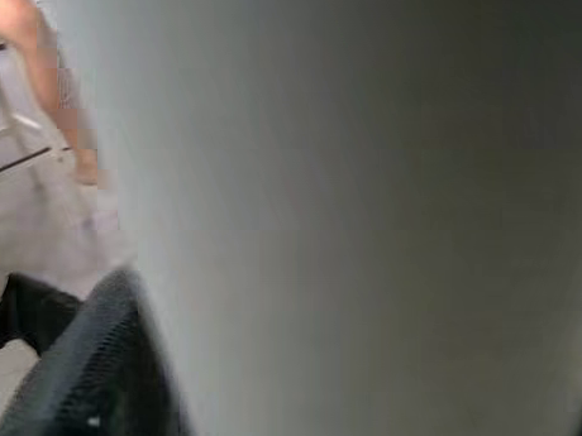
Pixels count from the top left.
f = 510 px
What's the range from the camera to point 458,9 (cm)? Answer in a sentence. The depth of point 458,9 is 4.2 centimeters.
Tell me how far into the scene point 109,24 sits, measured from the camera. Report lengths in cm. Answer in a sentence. In this image, the depth of point 109,24 is roughly 4.5 centimeters.
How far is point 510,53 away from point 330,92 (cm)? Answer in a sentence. The estimated distance from point 330,92 to point 510,53 is 1.6 centimeters.
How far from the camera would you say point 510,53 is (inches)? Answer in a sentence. Along the camera's viewing axis, point 510,53 is 1.8 inches out.
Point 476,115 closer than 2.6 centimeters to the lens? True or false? false
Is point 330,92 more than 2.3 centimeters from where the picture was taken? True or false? true
